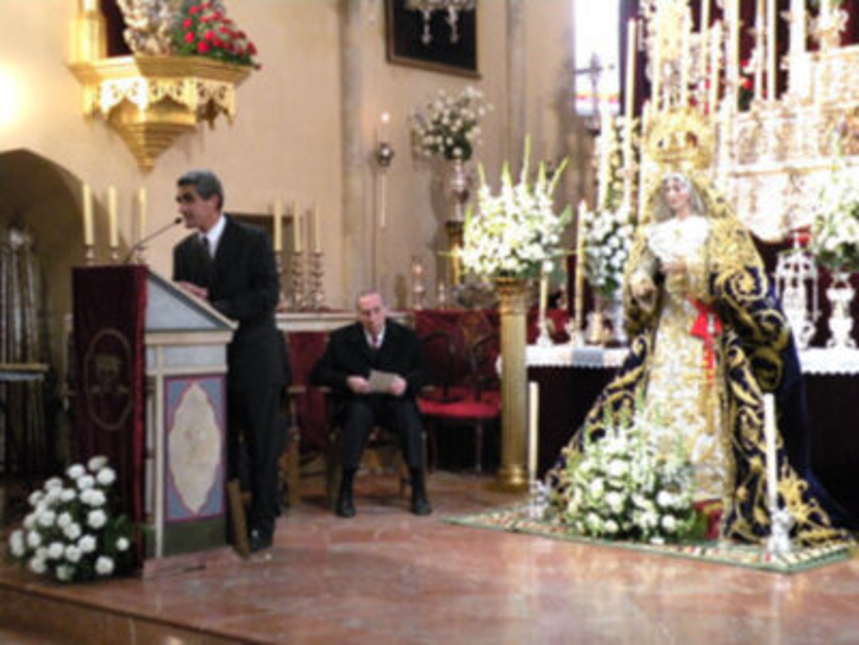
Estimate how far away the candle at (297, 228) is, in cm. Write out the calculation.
Edge pixels: (297, 203), (298, 253)
Physical size ≈ 32.5 cm
Size in pixels = √((298 − 297)² + (253 − 203)²) = 50 px
Focal length ≈ 1390 px
Distance = focal length × physical size ÷ size in pixels = 1390 × 32.5 ÷ 50 = 903.5 cm
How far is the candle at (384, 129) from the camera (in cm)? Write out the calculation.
Edge pixels: (385, 111), (382, 143)
Physical size ≈ 22.3 cm
Size in pixels = √((385 − 382)² + (143 − 111)²) = 32 px
Distance = focal length × physical size ÷ size in pixels = 1390 × 22.3 ÷ 32 = 968.7 cm
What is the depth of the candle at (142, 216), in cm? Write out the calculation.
Edge pixels: (141, 187), (142, 238)
Physical size ≈ 30.1 cm
Size in pixels = √((142 − 141)² + (238 − 187)²) = 51 px
Distance = focal length × physical size ÷ size in pixels = 1390 × 30.1 ÷ 51 = 820.4 cm
